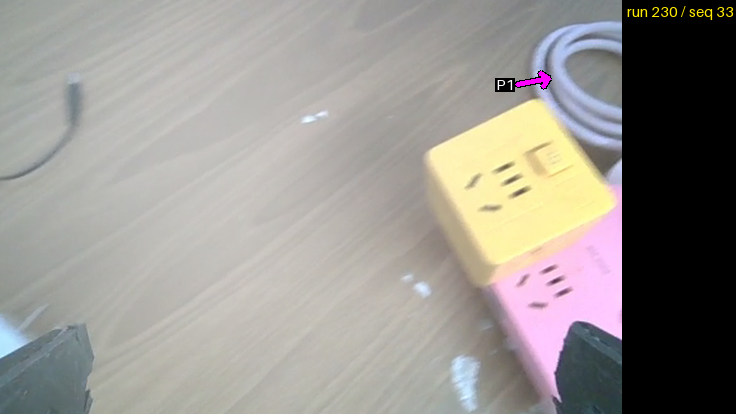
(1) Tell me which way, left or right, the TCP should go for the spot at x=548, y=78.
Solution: right
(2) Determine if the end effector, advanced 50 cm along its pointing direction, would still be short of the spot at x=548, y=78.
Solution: No.
